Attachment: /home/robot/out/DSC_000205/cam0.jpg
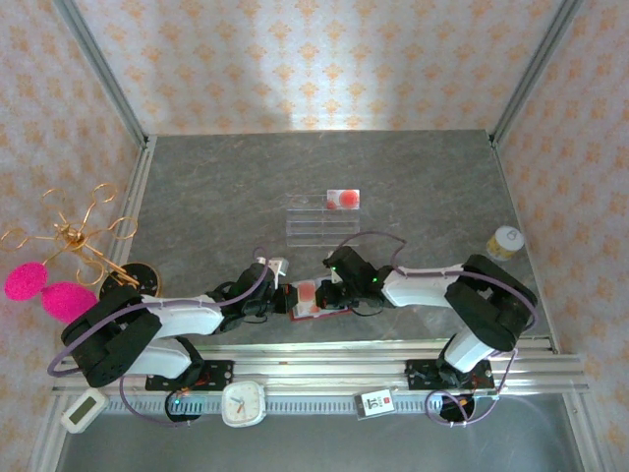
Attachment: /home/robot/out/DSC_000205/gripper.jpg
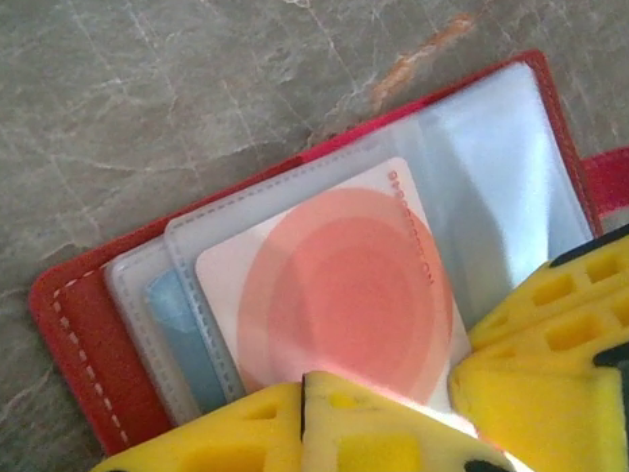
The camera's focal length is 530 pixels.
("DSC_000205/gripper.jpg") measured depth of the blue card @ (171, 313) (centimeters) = 9
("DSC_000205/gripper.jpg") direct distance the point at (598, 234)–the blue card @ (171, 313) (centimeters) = 15
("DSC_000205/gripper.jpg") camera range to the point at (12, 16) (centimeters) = 8
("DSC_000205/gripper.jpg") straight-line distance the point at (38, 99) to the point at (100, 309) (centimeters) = 4
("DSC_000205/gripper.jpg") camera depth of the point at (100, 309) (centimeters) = 9
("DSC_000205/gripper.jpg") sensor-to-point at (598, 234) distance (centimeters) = 18
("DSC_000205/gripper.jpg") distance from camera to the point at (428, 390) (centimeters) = 12
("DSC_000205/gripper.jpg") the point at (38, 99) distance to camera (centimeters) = 9
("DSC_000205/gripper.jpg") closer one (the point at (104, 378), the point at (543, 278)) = point at (104, 378)
